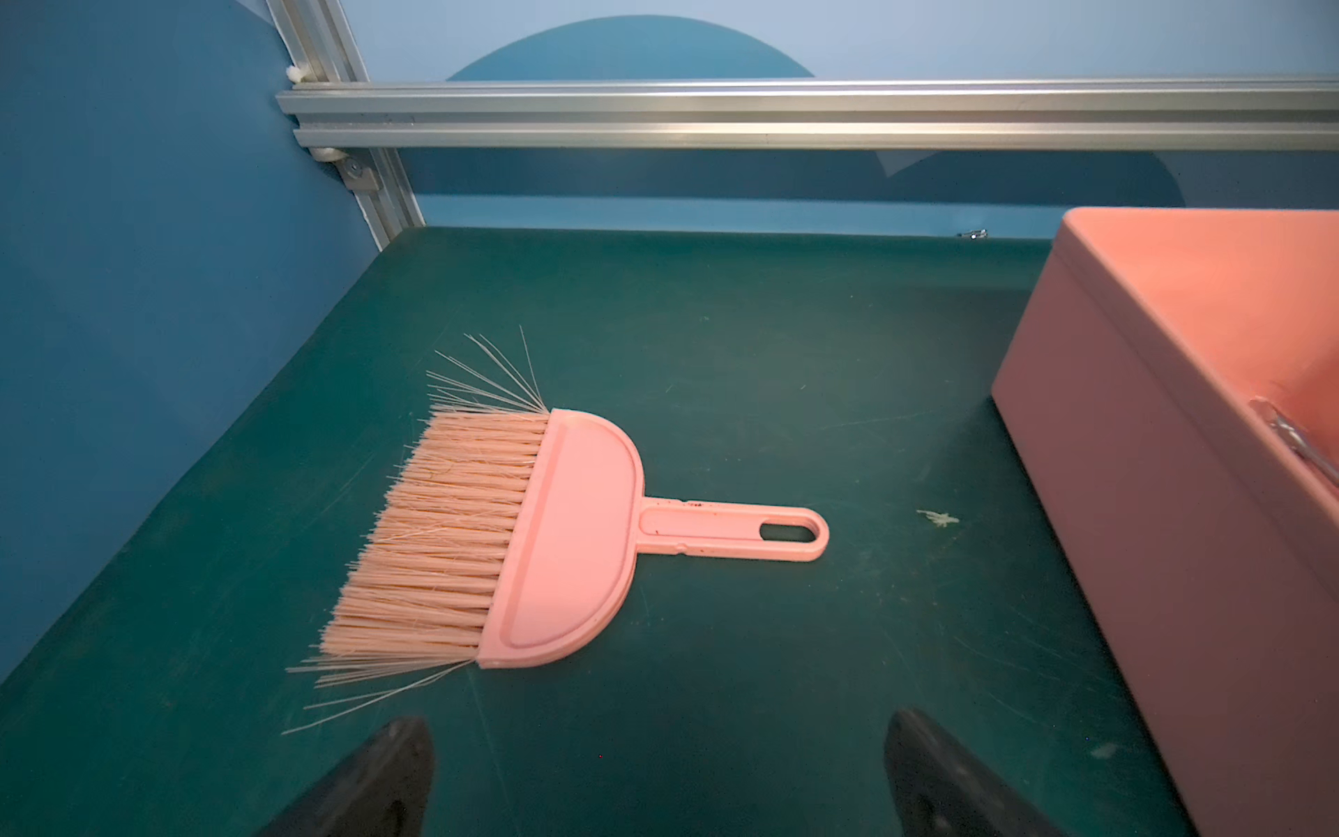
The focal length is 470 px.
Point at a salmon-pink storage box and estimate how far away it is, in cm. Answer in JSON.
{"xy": [1178, 588], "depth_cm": 14.0}
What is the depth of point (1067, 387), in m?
0.190
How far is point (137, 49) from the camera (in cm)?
25.0
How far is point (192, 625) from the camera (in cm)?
18.5
